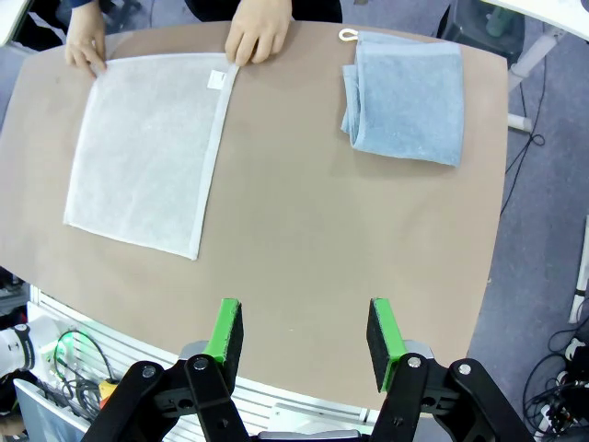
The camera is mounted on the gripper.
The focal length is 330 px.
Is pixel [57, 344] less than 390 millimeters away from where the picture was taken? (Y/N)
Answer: N
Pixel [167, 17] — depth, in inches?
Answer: 60.5
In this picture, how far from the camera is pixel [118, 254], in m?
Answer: 0.555
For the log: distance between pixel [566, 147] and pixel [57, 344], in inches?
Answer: 82.1
